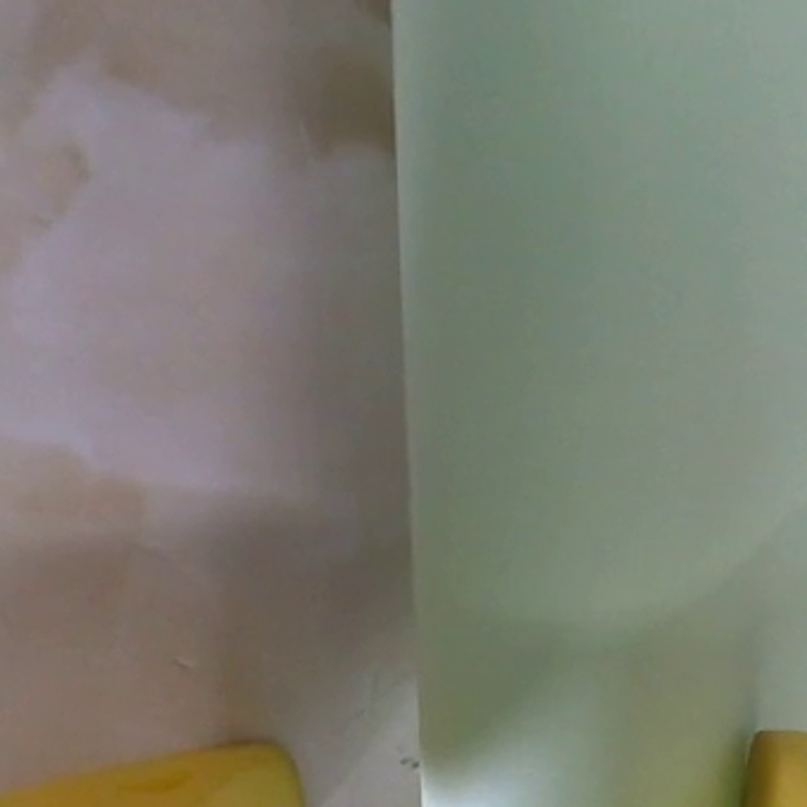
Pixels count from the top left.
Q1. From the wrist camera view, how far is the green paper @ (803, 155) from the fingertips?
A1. Approximately 6.5 centimeters.

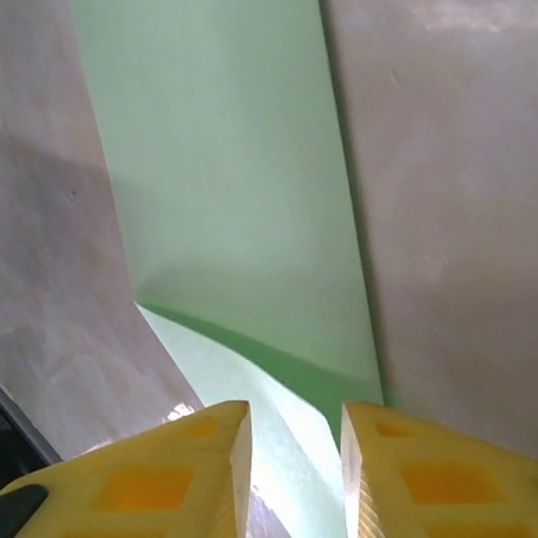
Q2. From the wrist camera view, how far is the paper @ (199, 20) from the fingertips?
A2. Approximately 8.7 centimeters.

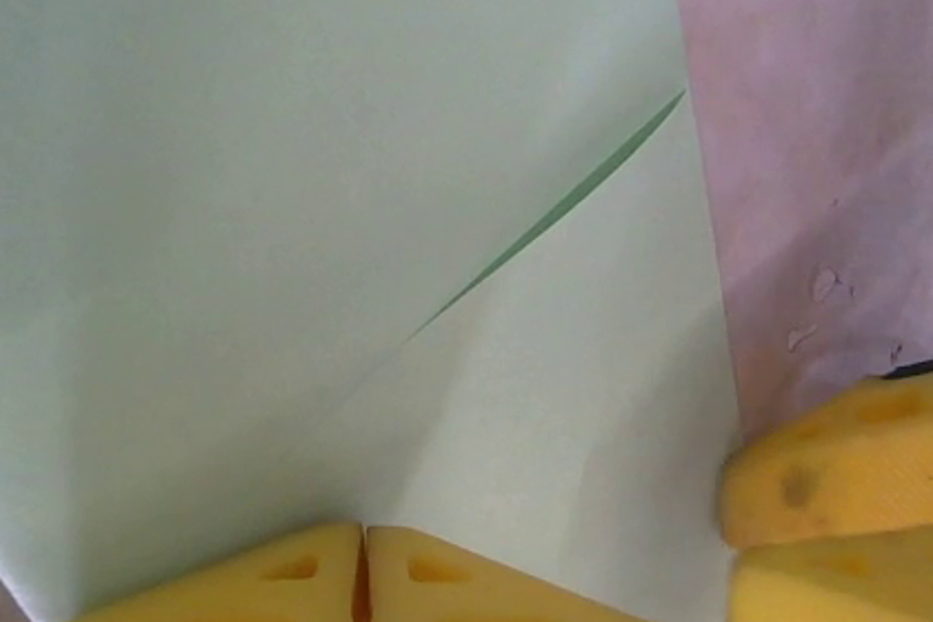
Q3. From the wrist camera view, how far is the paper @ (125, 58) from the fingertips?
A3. Approximately 5.8 centimeters.

